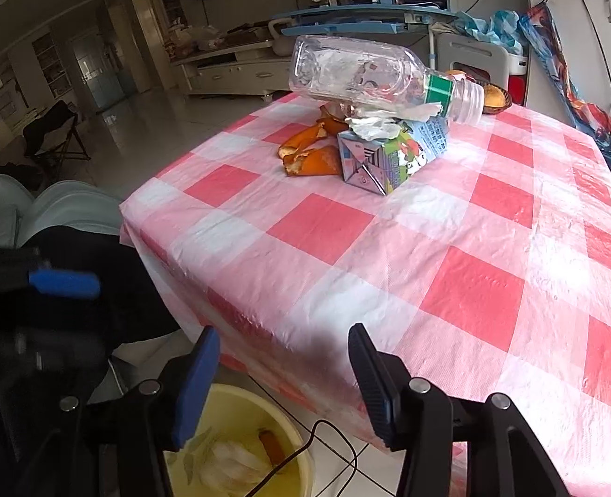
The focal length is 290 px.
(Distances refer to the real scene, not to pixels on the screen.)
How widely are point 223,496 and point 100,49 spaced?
4.685 metres

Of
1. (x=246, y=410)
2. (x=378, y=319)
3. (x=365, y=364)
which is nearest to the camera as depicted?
(x=365, y=364)

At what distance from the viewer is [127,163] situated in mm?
1523

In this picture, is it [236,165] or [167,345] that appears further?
[167,345]

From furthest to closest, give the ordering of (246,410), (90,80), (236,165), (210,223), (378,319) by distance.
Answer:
(90,80)
(246,410)
(236,165)
(210,223)
(378,319)

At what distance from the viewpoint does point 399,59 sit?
19.0 cm

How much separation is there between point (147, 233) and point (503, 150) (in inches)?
14.90

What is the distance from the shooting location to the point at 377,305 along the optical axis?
0.152 metres

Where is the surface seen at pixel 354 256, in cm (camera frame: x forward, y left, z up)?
(18.0, -3.1, -0.5)

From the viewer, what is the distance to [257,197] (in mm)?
239

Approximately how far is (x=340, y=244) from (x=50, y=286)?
0.718 ft

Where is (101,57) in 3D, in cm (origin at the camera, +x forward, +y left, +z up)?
(254.4, 275.7, 273.6)

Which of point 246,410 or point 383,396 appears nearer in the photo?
point 383,396

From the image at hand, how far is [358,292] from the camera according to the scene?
16.0 centimetres

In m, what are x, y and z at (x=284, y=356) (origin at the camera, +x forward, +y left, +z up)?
(0.158, 0.012, -0.063)

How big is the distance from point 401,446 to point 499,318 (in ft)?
0.359

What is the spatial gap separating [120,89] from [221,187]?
442.2 cm

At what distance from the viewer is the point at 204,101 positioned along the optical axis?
80.86 inches

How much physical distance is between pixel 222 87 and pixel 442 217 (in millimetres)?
2174

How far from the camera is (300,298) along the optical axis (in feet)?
0.535

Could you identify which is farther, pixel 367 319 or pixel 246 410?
pixel 246 410

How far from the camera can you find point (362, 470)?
1.313 ft

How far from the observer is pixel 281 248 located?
19.3 cm
